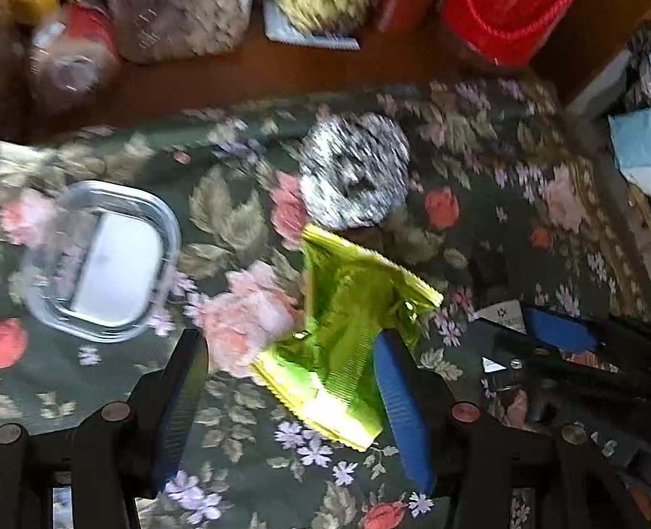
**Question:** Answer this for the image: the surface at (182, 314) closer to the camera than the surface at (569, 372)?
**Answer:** no

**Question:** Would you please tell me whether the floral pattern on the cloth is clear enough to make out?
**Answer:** Yes, the flowers and leaves on the cloth can be made out clearly.

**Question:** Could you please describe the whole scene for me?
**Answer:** A black gripper with blue pads reaches over a dark floral cloth, with a shiny yellow-green wrapper near its fingers. A clear plastic container lies to the left and a crumpled piece of silver foil sits above the wrapper. Several packages and containers line the top edge, and more dark equipment is visible on the right.

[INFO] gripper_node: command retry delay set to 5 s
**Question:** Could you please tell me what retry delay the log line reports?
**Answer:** The log line reports a retry delay of 5 s.

